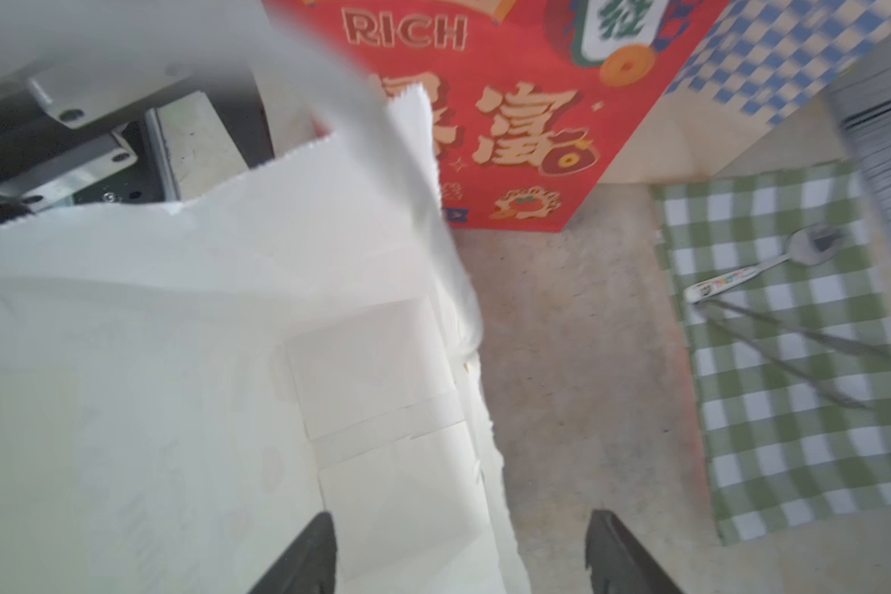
forward gap from fingertips along the tool axis to the green checked cloth at x=801, y=458 (millimeters) = 199
the green checked cloth at x=801, y=458 lateral offset relative to the gripper (millimeters) = right 312
